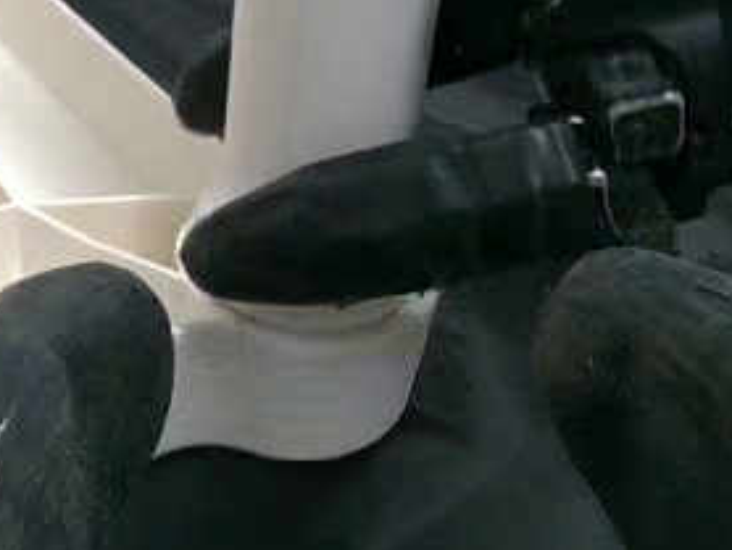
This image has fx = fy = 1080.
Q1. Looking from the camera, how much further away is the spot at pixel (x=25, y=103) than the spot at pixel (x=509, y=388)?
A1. 5.8 centimetres.

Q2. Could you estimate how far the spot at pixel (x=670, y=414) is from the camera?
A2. 7.8 centimetres.

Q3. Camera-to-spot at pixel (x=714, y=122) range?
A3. 17.8 centimetres.

